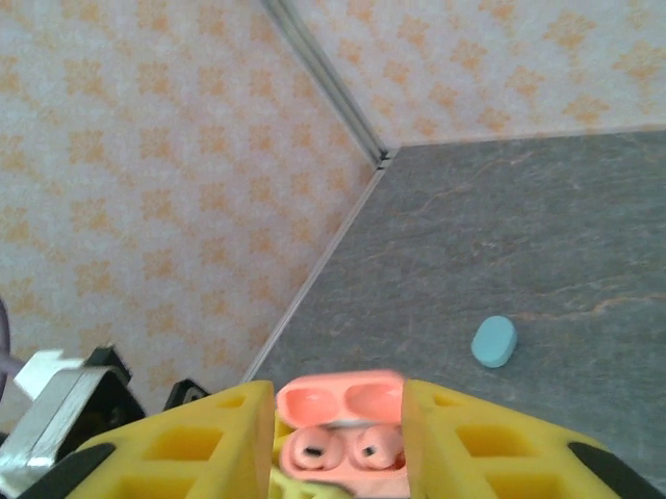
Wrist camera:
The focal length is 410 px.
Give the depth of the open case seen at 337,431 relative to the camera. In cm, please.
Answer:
About 16.7 centimetres.
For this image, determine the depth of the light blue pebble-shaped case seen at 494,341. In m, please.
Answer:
About 0.463 metres.
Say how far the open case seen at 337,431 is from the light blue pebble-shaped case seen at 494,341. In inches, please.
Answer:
About 13.7 inches.
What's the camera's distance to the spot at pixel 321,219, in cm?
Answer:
About 86.2 centimetres.
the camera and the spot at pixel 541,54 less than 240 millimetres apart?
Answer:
No.
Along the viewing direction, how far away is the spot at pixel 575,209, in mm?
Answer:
About 535 millimetres.
